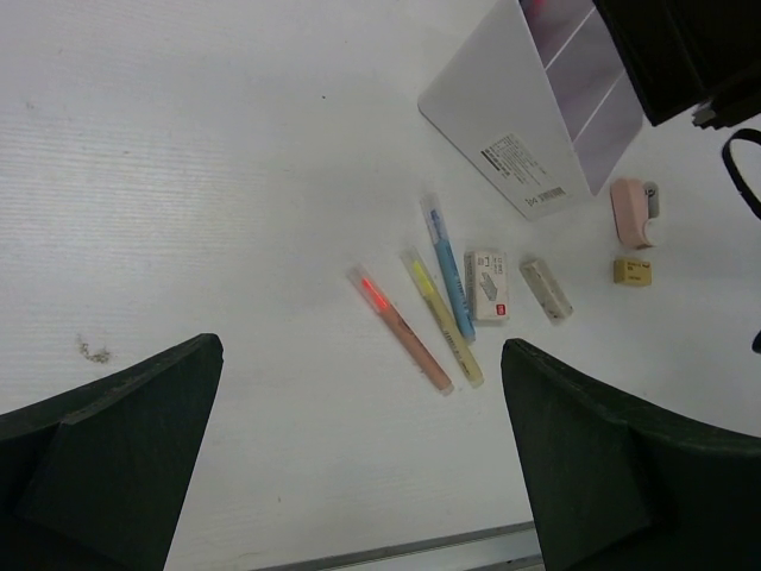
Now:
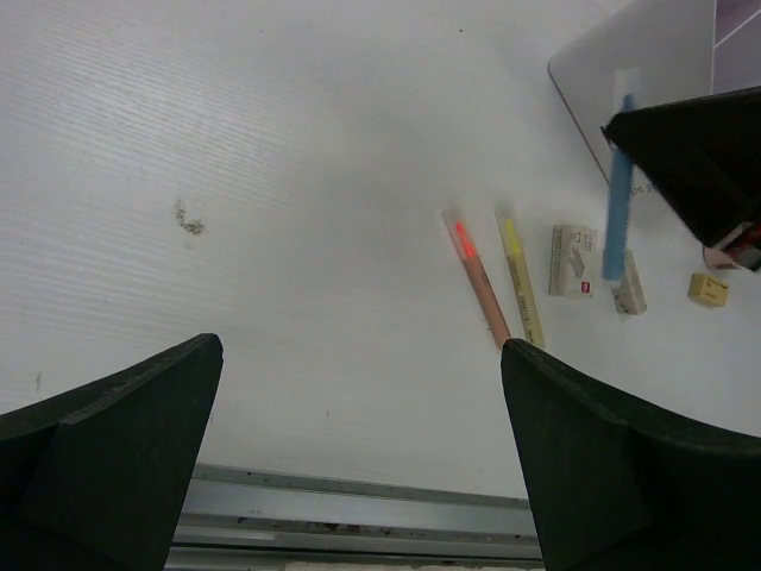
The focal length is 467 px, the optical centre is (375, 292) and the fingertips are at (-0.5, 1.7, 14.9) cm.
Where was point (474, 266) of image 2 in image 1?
[391, 316]
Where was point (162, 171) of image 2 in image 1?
[55, 311]
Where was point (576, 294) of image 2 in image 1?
[492, 318]
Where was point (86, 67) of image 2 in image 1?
out of view
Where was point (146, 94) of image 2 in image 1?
[23, 243]
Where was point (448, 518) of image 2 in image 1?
[449, 559]
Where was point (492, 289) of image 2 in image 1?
[414, 333]
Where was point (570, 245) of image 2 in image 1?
[478, 270]
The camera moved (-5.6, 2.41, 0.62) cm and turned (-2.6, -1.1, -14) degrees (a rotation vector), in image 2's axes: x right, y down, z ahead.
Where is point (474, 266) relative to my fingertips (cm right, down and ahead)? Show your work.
Match in image 1: (391, 316)
Lens distortion: small
Corrected for the turn = (391, 316) rotated by (2.6, 1.1, 14) degrees = (396, 299)
Parallax in x = 396 - 474 = -78 px
Pixels from centre = 396 - 375 = 21 px
Depth = (focal length × move right - pixels from centre × move ahead) / parallax = (467 × (-5.6) - 21 × 0.62) / (-78) = (-2615.2 - 13.02) / (-78) = -2628.22 / (-78) = 33.7 cm
Right of the camera = (x - centre x) × depth / focal length = (474 - 375) × 33.7 / 467 = 7.1 cm
Down from the camera = (y - centre y) × depth / focal length = (266 - 292) × 33.7 / 467 = -1.9 cm
From the fingertips = (right, down, depth) - fingertips = (7.1, -1.9, 33.7) - (-0.5, 1.7, 14.9) = (7.6, -3.6, 18.8) cm
Is that point where the fingertips would close? no
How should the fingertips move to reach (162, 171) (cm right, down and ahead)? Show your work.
Match in image 1: (55, 311)
Lens distortion: small
Corrected for the turn = (55, 311) rotated by (2.6, 1.1, 14) degrees = (74, 214)
Parallax in x = 74 - 162 = -88 px
Pixels from centre = 74 - 375 = -301 px
Depth = (focal length × move right - pixels from centre × move ahead) / parallax = (467 × (-5.6) - (-301) × 0.62) / (-88) = (-2615.2 - (-186.62)) / (-88) = -2428.58 / (-88) = 27.6 cm
Right of the camera = (x - centre x) × depth / focal length = (162 - 375) × 27.6 / 467 = -12.6 cm
Down from the camera = (y - centre y) × depth / focal length = (171 - 292) × 27.6 / 467 = -7.2 cm
From the fingertips = (right, down, depth) - fingertips = (-12.6, -7.2, 27.6) - (-0.5, 1.7, 14.9) = (-12.1, -8.9, 12.7) cm
Is that point where the fingertips would close? no
